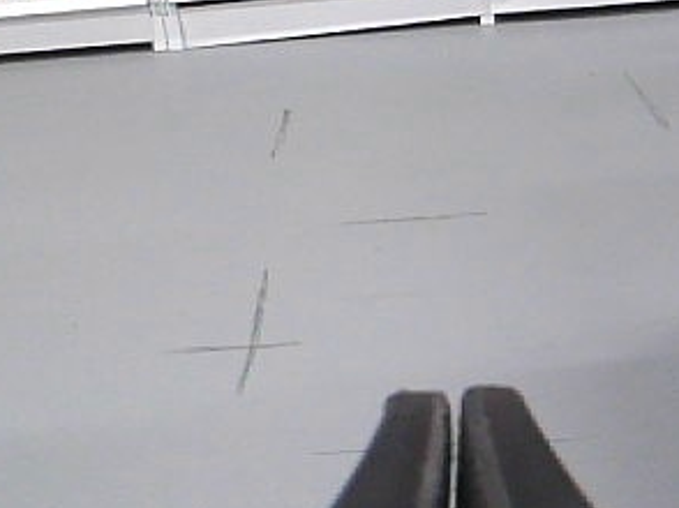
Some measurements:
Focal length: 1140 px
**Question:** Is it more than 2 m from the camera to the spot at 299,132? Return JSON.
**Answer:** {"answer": true}

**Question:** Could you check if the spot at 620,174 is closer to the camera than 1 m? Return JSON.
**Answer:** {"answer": false}

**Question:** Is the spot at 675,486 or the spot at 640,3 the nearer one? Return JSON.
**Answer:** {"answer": "spot at 675,486"}

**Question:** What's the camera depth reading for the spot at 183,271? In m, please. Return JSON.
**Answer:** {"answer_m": 2.12}

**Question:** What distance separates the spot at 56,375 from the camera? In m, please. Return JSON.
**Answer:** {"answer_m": 1.86}

